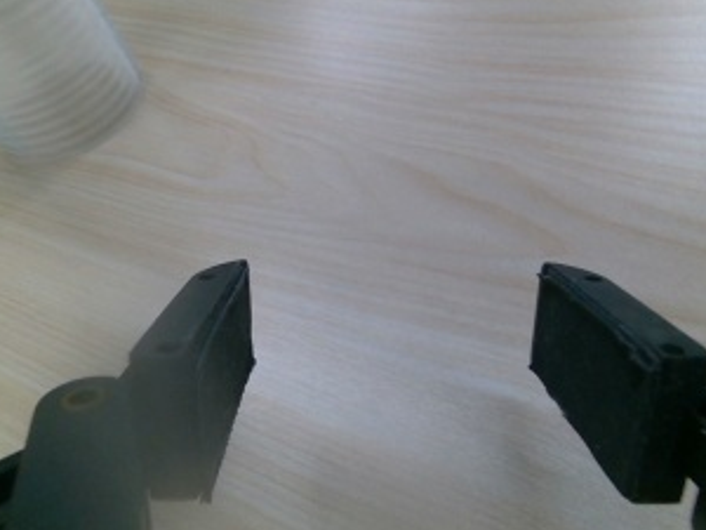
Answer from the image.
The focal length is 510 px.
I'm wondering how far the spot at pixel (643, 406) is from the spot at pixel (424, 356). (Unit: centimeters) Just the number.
7.5
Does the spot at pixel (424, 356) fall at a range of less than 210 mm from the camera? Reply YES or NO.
YES
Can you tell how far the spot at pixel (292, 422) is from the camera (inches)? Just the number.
5.4
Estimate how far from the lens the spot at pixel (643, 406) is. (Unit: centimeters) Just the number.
6.9
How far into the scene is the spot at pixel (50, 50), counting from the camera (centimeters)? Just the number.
18.3
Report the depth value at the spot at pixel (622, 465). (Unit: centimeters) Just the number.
7.4
